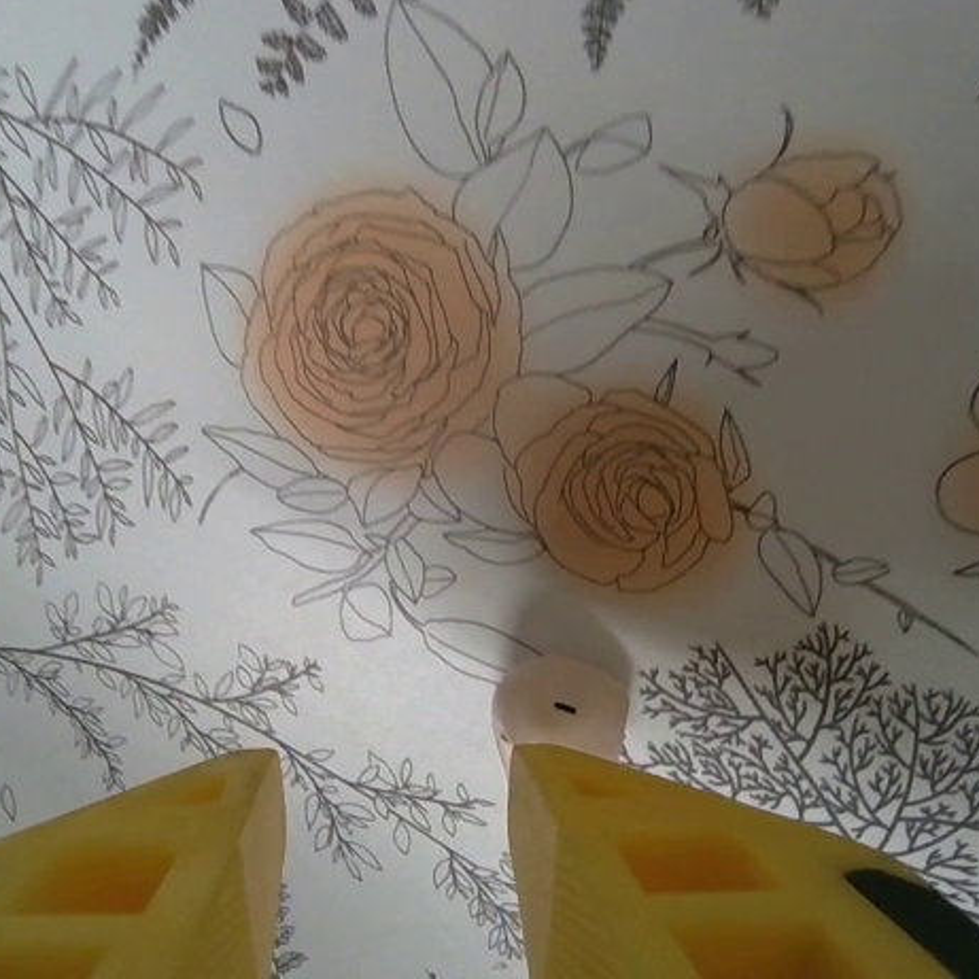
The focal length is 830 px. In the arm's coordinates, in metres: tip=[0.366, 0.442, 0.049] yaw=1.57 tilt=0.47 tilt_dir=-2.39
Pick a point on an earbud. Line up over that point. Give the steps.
Earbud: at (557, 701)
Where the gripper would land: (461, 689)
Offset right in the picture ≈ 0.015 m
Offset up in the picture ≈ 0.003 m
Picture right, in the arm's axes = (cos(yaw), sin(yaw)) = (cos(1.57), sin(1.57)) = (0.001, 1.000)
Picture up, in the arm's axes = (-sin(yaw), cos(yaw)) = (-1.000, 0.001)
Move = offset right × picture right + offset up × picture up = 0.015 × (0.001, 1.000) + 0.003 × (-1.000, 0.001) = (-0.003, 0.015) m
Target = tip + move = (0.366, 0.442) + (-0.003, 0.015) = (0.363, 0.457) m
Length of the move = √((-0.003)² + 0.015²) = 0.015 m
Lined up before the move (within 0.02 m)? 0.015 < 0.02, so yes
